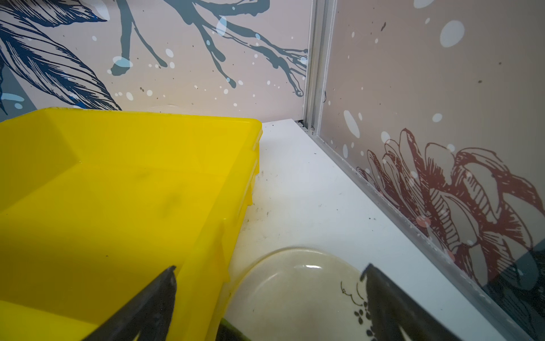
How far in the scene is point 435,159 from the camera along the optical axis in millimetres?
250

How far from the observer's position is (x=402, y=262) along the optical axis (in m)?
0.21

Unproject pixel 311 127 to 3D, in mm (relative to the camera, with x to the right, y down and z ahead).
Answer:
(110, -104, 534)

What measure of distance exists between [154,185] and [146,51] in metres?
0.25

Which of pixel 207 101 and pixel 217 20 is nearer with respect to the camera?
pixel 217 20

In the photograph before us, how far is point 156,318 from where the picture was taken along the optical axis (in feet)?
0.26

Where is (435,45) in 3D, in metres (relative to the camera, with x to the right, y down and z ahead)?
(0.192, -0.134, 0.223)

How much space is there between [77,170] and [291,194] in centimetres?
37.6

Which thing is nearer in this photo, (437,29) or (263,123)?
(437,29)

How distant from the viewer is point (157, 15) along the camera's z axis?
13.74 inches

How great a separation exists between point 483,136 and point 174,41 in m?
0.49

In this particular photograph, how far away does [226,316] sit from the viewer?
16.1cm

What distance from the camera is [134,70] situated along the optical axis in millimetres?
379

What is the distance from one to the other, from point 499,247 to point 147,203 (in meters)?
0.43

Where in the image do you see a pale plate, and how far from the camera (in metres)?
(295, 283), 0.193 metres

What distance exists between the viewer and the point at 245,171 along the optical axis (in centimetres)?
18.4

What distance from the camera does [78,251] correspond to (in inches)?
8.50

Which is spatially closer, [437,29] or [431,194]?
[437,29]
